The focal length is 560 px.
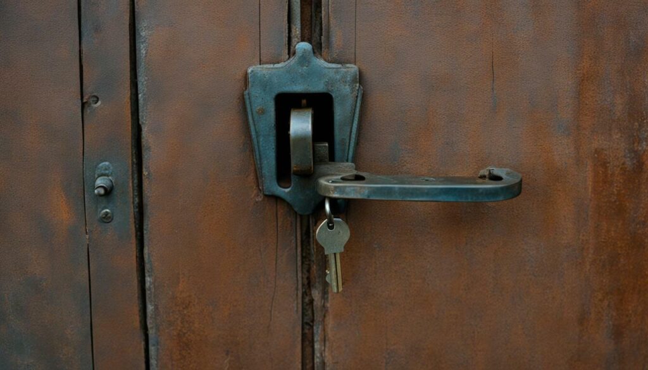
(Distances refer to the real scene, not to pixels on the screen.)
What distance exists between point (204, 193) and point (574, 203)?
413 mm

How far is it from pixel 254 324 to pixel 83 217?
23 centimetres

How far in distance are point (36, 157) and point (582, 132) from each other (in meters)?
0.61

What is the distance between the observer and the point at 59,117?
2.03ft

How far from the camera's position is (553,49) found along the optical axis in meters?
0.60

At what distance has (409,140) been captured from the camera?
0.61 metres

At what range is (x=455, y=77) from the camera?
607 mm

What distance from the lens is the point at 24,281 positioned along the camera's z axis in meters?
0.64

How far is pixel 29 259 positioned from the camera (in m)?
0.64

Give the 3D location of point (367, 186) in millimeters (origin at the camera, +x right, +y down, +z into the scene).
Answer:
(42, 1, 530)

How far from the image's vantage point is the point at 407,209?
0.62m

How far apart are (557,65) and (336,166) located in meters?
0.26

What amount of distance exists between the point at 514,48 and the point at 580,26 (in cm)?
7

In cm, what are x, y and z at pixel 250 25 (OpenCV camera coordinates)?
(-8, -17, 60)

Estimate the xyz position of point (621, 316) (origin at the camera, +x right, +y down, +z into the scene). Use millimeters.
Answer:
(340, 151, 640)

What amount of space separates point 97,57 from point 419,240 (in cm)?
41

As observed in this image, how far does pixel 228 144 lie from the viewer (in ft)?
2.01

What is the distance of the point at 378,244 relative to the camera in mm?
626
